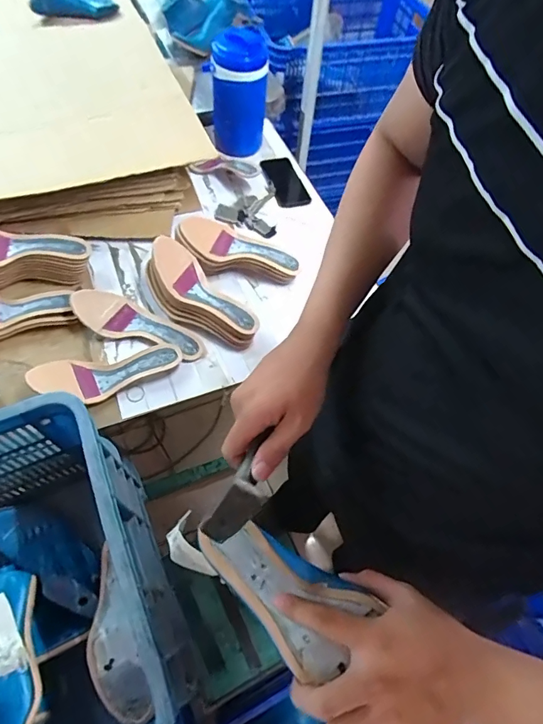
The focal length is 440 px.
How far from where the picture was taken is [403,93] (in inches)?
16.97

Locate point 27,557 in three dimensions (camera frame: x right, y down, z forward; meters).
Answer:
(-0.380, 0.304, 0.679)

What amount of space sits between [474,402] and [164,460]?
1349 mm

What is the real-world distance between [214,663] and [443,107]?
1277 millimetres

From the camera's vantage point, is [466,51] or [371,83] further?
[371,83]

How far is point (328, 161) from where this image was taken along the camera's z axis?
1.598 m

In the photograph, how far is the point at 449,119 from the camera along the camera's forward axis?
261 millimetres

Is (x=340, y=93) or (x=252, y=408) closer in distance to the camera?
(x=252, y=408)

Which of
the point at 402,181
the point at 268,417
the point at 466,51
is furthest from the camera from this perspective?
the point at 402,181

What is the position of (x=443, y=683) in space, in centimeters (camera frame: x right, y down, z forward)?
(13.2, 24.7, 33.4)

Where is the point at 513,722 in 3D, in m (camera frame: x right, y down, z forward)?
(0.177, 0.263, 0.318)

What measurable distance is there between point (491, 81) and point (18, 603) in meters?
0.782

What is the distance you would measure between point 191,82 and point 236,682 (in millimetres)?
1657

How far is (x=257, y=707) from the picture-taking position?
3.037ft

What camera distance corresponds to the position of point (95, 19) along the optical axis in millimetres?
1416

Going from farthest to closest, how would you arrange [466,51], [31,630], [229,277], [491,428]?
[229,277] > [31,630] > [491,428] > [466,51]

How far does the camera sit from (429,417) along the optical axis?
12.88 inches

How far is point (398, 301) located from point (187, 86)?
1174 mm

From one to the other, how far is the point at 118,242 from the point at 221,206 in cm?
24.6

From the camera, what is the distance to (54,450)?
68.6cm

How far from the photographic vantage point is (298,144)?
1.470 meters

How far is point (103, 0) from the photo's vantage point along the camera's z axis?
1.488 meters
